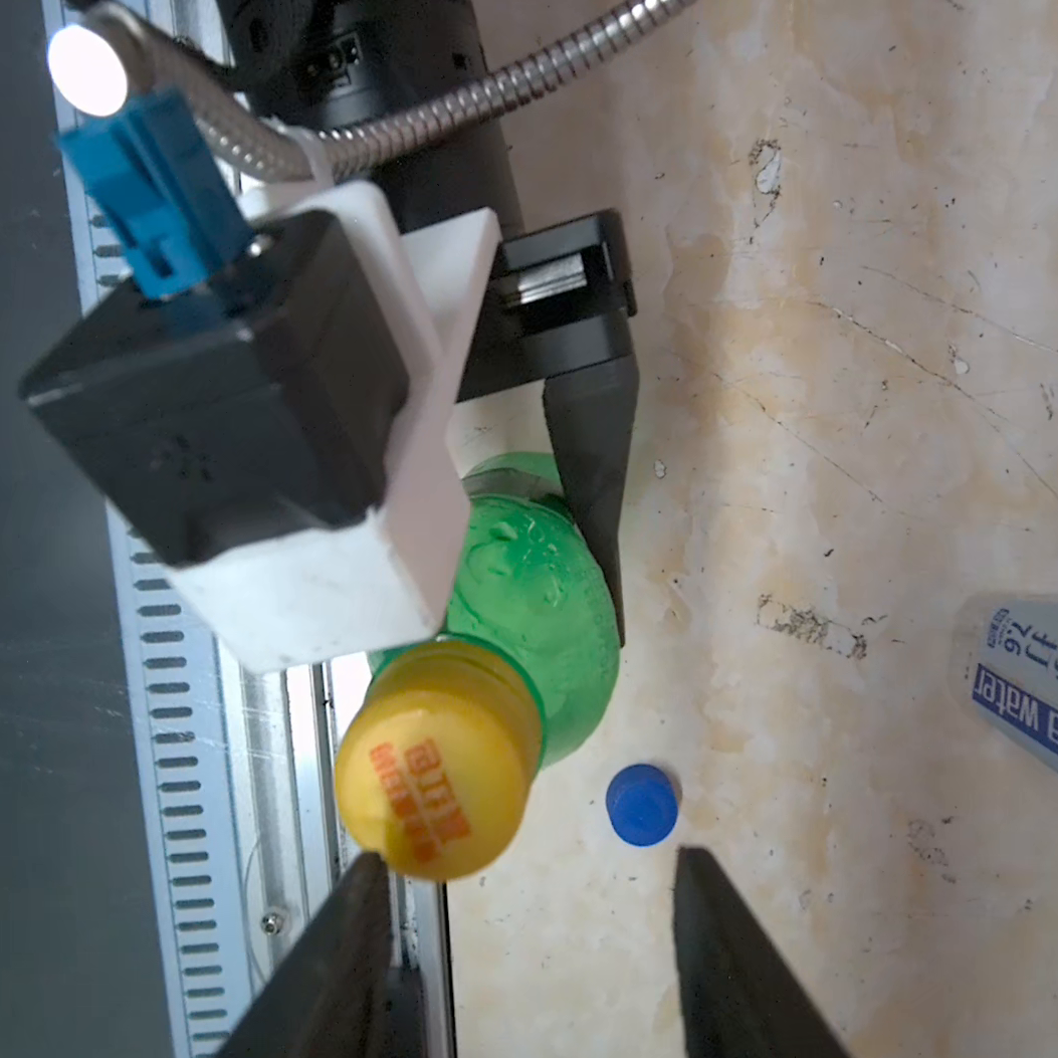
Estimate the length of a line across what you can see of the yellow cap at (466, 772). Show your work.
True span: about 2.8 cm
Edges: (356, 717), (526, 802)
Span in the image = sqrt((526 - 356)^2 + (802 - 717)^2) = 190 px
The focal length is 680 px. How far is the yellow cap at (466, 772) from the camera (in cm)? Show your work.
Depth = focal length * true span / span in the image = 680 * 2.8 / 190 = 10.0 cm
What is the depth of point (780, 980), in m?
0.071
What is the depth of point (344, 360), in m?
0.076
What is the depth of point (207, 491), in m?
0.075
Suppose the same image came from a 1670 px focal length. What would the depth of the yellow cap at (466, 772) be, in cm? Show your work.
Depth = focal length * true span / span in the image = 1670 * 2.8 / 190 = 24.6 cm
